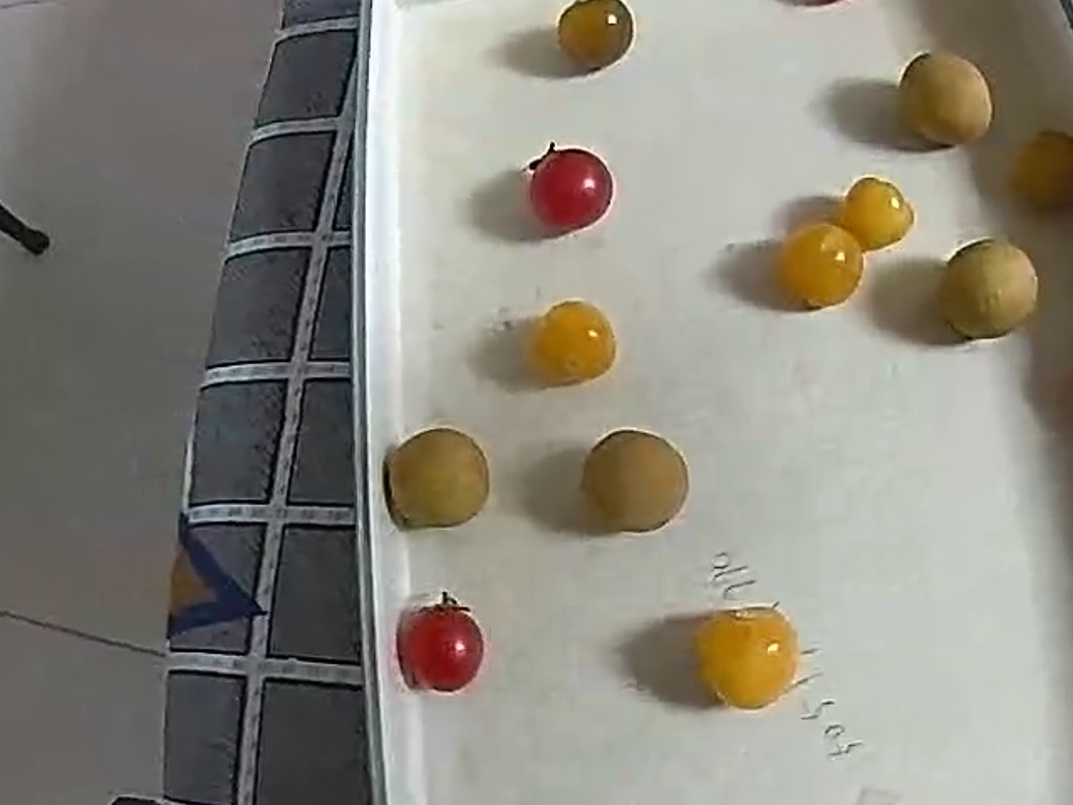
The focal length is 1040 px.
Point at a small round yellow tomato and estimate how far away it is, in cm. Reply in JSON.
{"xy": [751, 654], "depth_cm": 23.7}
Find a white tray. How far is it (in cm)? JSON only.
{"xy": [1011, 594], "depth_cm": 25.1}
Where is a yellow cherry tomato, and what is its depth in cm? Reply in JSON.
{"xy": [817, 260], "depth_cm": 26.0}
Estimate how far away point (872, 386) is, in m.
0.27
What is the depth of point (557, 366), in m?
0.27
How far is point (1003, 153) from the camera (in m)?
0.28
